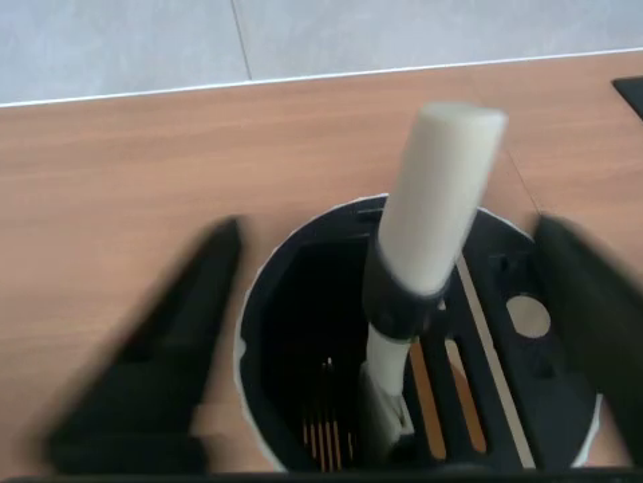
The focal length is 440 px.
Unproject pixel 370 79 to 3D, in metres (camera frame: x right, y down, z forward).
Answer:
(0.070, -0.225, 0.604)

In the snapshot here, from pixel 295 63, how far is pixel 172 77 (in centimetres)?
17.0

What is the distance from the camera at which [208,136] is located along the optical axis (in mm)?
571

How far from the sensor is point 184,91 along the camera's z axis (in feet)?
2.03

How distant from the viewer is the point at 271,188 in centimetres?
51.6

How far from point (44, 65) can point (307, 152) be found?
1.180 feet

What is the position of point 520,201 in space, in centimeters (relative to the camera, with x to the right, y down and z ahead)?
(21.3, -4.2, 44.8)

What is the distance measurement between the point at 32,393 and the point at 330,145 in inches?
15.34

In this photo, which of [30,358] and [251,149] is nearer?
[30,358]

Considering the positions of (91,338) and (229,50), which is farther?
(229,50)

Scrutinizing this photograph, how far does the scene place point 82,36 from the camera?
562 millimetres

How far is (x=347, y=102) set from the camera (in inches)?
23.02

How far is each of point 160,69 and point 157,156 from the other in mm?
137

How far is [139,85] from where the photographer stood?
24.55 inches

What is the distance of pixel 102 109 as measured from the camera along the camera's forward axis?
60.7cm

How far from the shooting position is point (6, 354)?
40.5 centimetres
